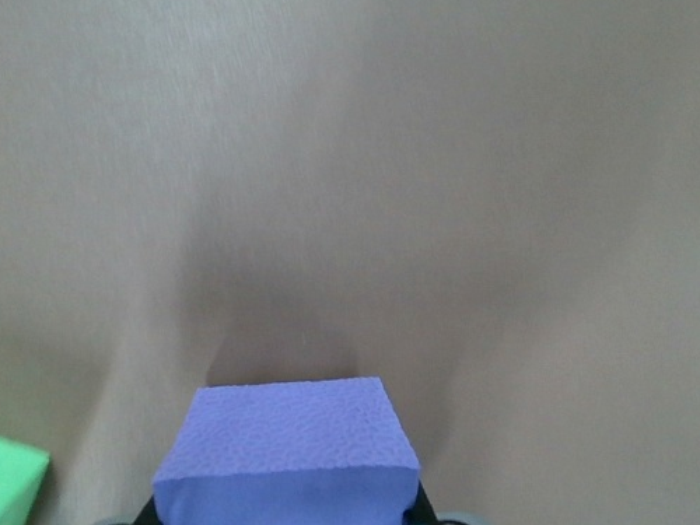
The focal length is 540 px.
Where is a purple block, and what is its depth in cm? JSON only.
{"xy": [287, 483], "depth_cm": 11.5}
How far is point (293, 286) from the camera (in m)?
0.18
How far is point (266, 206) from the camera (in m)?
0.17
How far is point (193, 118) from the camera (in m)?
0.17
